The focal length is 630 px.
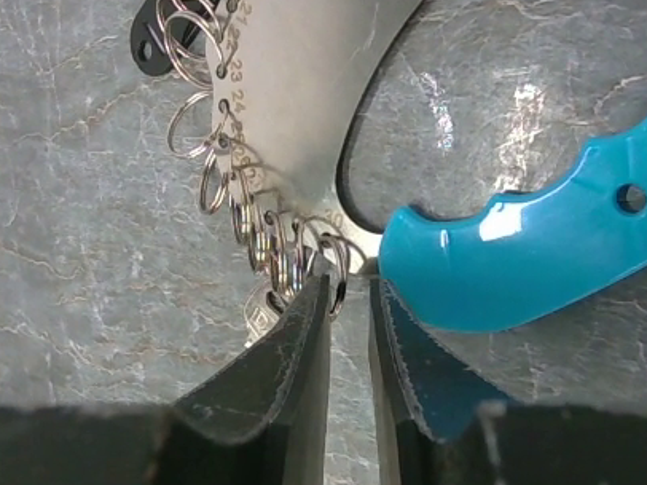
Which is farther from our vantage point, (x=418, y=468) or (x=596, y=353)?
(x=596, y=353)

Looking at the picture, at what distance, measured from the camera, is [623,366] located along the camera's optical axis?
0.414ft

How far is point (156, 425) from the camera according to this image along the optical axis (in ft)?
0.118

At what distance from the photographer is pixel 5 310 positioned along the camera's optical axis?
277 millimetres

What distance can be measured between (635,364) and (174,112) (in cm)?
14.4

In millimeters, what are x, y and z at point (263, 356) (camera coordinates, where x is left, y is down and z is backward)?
(9, 18, -99)

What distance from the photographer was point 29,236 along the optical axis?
256 mm

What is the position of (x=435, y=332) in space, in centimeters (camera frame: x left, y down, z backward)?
(-2.7, 2.2, -15.1)

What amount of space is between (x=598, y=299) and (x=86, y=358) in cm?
19.1

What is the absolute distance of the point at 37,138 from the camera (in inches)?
9.48

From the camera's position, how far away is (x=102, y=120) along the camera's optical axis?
21.5 cm

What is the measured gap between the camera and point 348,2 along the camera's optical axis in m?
0.149

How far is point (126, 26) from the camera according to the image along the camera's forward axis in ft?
0.657

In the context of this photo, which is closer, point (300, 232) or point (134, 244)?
point (300, 232)

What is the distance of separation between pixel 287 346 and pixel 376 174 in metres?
0.064

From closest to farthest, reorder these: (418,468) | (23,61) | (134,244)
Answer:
(418,468) → (134,244) → (23,61)

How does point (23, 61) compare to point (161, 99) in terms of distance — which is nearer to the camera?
point (161, 99)

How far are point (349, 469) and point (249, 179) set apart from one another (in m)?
0.085

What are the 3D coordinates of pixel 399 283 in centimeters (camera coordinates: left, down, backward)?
(-1.8, 1.0, -15.1)

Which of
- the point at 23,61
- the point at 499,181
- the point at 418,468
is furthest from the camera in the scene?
the point at 23,61

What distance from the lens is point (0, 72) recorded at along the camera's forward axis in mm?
249

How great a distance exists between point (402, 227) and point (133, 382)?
0.131 m

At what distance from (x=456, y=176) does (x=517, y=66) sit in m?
0.028
